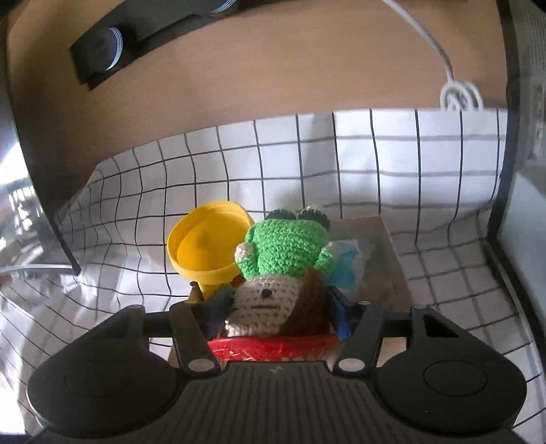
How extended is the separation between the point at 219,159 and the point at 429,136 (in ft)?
0.77

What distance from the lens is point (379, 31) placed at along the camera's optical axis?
19.5 centimetres

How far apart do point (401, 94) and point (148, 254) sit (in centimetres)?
37.7

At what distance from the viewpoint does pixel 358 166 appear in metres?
0.26

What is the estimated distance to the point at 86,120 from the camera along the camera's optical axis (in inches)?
10.21

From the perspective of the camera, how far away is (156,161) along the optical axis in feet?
0.93

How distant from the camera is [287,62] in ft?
0.76

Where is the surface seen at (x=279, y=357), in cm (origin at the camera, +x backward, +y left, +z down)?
(-10.1, -0.3, 5.6)

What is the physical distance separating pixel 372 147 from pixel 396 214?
0.09 meters

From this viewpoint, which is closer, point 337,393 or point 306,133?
point 337,393

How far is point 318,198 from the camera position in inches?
11.26

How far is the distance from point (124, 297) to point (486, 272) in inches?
18.77

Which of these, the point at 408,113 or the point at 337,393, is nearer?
the point at 337,393

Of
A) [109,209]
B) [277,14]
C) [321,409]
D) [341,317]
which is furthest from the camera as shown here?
[109,209]

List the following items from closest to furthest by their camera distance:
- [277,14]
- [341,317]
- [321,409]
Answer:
1. [321,409]
2. [341,317]
3. [277,14]

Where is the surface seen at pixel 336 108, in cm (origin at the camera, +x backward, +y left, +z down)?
(-25.5, -7.2, -13.7)

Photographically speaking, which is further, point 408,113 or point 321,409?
point 408,113

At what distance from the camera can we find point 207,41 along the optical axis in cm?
21.2

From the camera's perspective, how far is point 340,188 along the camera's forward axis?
278 mm

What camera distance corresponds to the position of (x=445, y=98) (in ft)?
0.64

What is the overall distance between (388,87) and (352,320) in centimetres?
26.6

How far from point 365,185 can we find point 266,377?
0.26 m

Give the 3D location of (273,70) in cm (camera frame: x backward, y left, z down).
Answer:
(-23.6, -0.1, -17.3)
